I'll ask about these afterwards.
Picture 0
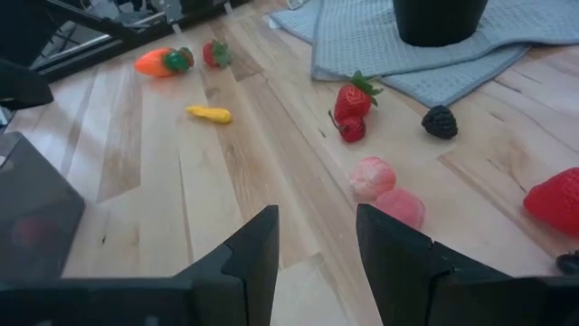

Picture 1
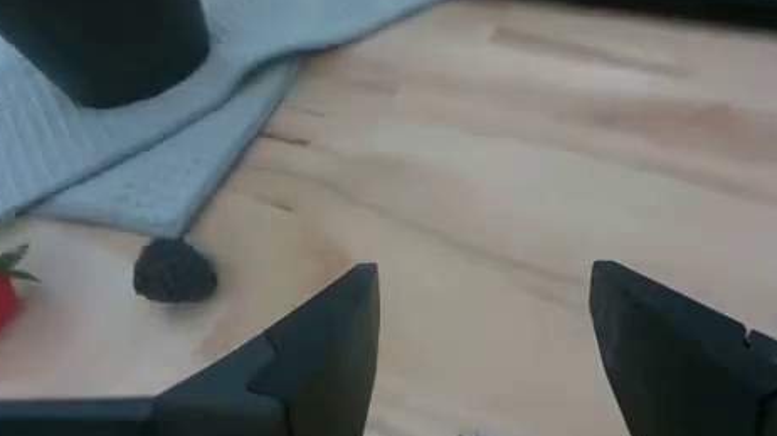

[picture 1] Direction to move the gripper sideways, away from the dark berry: right.
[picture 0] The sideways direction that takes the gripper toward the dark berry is right.
